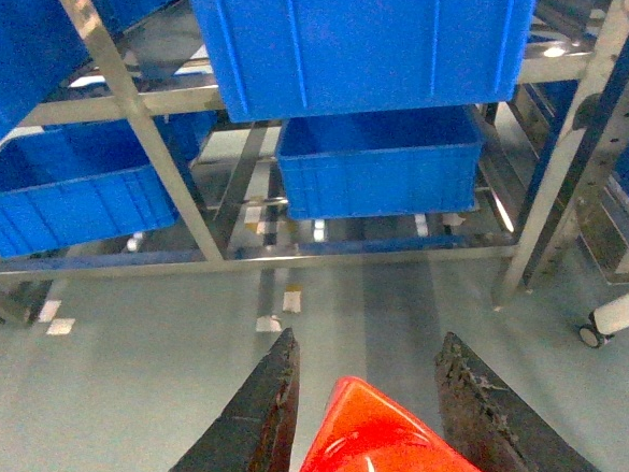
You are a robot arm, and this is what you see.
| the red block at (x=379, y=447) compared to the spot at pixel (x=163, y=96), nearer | the red block at (x=379, y=447) |
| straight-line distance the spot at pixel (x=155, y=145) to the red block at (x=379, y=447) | 0.721 m |
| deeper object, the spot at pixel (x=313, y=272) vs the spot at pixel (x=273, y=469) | the spot at pixel (x=313, y=272) |
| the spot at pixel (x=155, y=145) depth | 0.715 m |
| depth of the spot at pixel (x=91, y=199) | 0.982 m |
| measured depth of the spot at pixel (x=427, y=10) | 0.399 m |
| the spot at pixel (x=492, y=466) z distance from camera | 0.069 m |
